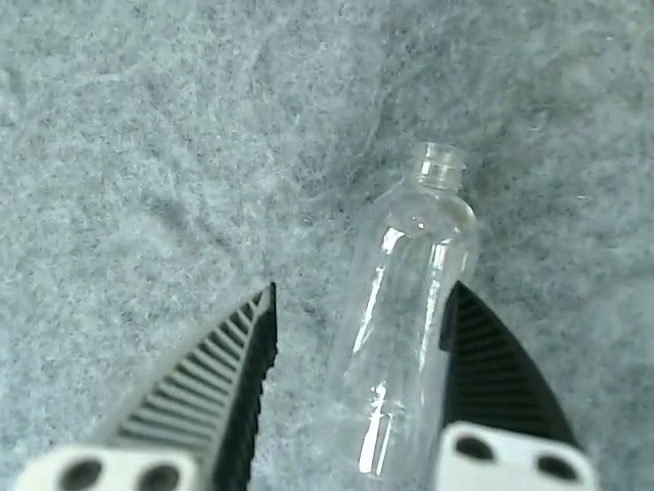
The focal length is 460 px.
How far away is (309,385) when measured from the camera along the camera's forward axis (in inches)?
7.04

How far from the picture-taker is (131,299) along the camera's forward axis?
18.3 centimetres

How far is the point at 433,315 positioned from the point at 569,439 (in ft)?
0.299

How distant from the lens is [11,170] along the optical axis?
7.24 inches

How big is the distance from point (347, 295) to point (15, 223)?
13.6 centimetres

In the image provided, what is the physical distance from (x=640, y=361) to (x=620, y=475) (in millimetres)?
44

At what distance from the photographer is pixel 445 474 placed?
2.78 inches

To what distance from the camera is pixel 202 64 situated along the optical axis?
0.174m

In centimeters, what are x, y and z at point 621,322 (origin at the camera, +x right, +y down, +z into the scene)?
(10.6, 2.6, 16.7)

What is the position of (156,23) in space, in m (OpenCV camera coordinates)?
(-0.064, -0.086, 0.175)

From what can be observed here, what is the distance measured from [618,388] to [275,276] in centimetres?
13.3

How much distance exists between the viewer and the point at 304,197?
0.173 metres

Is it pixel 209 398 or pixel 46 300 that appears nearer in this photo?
pixel 209 398

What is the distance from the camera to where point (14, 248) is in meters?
0.186

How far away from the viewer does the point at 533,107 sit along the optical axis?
0.164 meters

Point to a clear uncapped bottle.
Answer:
(414, 266)
